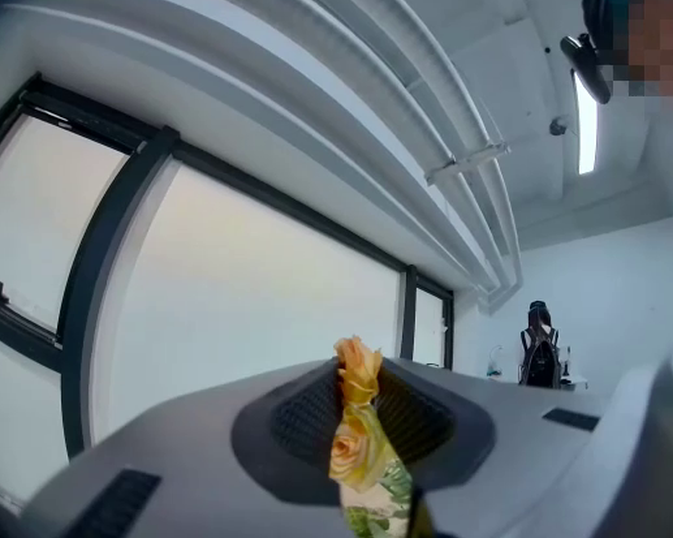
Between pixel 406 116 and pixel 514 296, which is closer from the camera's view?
pixel 406 116

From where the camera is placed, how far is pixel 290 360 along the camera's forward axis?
873mm

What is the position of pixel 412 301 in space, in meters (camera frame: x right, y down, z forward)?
(0.577, 0.255, 1.432)

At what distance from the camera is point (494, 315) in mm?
2235

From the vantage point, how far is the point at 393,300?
55.68 inches

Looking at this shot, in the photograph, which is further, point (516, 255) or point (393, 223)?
point (516, 255)

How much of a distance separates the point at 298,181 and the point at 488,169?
0.925 metres

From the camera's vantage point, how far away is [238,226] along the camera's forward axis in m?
0.825

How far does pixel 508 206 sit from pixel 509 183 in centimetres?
184.9

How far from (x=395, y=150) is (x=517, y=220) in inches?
115.22

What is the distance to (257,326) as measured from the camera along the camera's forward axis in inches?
31.96

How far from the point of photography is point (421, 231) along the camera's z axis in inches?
44.27

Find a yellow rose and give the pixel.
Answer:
(356, 444)

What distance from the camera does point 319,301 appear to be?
102.6cm

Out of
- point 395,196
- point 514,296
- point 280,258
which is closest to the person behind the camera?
point 280,258

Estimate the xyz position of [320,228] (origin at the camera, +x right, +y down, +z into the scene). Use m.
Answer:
(-0.087, -0.219, 1.054)

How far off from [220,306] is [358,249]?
0.829m

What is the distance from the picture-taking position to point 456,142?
157.8 centimetres
